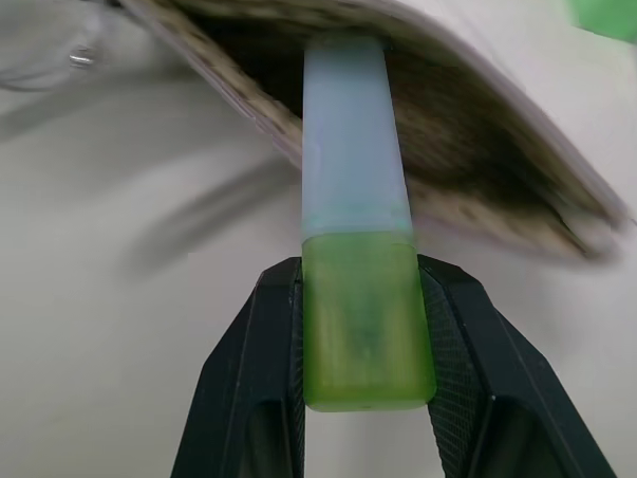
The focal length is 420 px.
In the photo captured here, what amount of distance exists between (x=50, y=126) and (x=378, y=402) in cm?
17.6

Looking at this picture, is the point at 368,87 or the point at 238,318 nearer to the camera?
the point at 238,318

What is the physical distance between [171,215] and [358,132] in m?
0.10

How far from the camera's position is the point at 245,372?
0.06 meters

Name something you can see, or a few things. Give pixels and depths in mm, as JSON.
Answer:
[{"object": "highlighter", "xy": [350, 184], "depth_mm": 96}]

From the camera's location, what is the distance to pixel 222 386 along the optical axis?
61 mm

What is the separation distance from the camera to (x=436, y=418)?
0.255 feet

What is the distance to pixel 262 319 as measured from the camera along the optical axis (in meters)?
0.07

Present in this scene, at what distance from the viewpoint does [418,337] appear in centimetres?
7.9

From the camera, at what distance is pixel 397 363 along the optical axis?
0.251ft

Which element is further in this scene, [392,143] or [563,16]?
[563,16]

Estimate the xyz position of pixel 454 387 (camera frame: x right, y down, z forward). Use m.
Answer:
(0.022, 0.024, 0.067)

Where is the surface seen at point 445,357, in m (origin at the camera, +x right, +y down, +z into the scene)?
(0.022, 0.021, 0.072)

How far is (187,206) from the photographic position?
171 millimetres

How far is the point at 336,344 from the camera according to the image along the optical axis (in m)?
0.08

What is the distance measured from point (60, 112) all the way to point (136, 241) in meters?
0.07

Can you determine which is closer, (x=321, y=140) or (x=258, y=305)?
(x=258, y=305)

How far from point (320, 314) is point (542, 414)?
40mm
